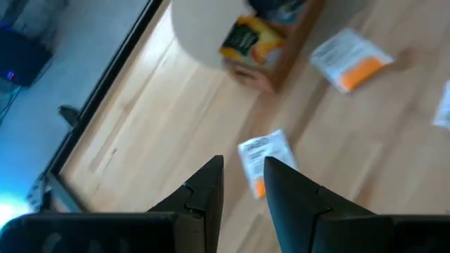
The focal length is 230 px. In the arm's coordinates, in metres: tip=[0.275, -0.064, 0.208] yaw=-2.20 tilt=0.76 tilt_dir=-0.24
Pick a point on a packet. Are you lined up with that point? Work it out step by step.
Packet: pixel (349, 59)
Spot straight below the gripper: (290, 194)
Error right in the picture ≈ 0.096 m
Error up in the picture ≈ 0.175 m
Picture right, in the arm's axes = (cos(yaw), sin(yaw)) = (cos(-2.20), sin(-2.20)) = (-0.589, -0.808)
Picture up, in the arm's axes = (-sin(yaw), cos(yaw)) = (0.808, -0.589)
Move = error right × picture right + error up × picture up = 0.096 × (-0.589, -0.808) + 0.175 × (0.808, -0.589) = (0.085, -0.181) m
Target = tip + move = (0.275, -0.064) + (0.085, -0.181) = (0.360, -0.245) m
Distance to move = √(0.085² + (-0.181)²) = 0.200 m
Lined up (within 0.02 m)? 0.200 ≥ 0.02, so no
